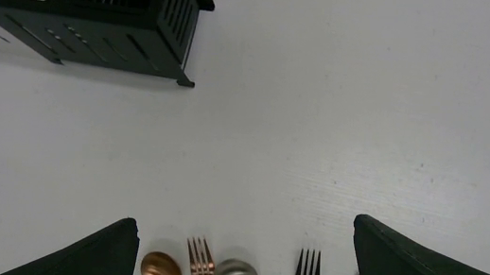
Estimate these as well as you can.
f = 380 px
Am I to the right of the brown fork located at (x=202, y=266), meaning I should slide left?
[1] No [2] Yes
[2] Yes
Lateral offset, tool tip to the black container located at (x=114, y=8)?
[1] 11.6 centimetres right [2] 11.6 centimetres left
[2] 11.6 centimetres left
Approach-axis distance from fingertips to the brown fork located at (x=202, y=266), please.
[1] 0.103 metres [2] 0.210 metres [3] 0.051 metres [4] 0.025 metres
[1] 0.103 metres
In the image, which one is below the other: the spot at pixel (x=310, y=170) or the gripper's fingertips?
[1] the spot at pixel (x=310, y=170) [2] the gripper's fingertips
[2] the gripper's fingertips
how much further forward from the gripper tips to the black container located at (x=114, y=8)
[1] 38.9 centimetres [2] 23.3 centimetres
[2] 23.3 centimetres
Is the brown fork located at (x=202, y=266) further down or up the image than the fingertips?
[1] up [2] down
[2] down
